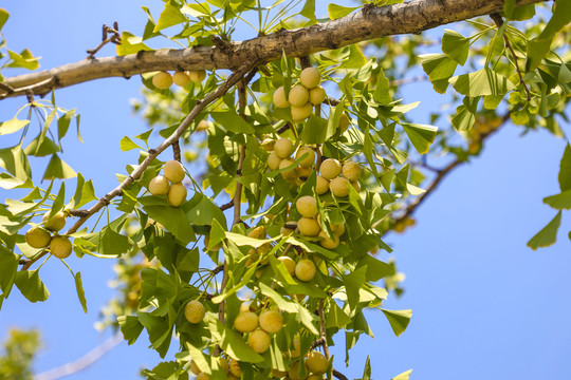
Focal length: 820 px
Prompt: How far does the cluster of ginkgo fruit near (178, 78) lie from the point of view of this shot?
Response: Roughly 104.0 centimeters.

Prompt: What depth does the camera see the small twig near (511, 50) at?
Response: About 86.0 centimeters from the camera.

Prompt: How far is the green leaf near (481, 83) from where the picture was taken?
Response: Close to 86.9 centimeters.

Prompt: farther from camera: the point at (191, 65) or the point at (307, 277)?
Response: My answer is the point at (191, 65).

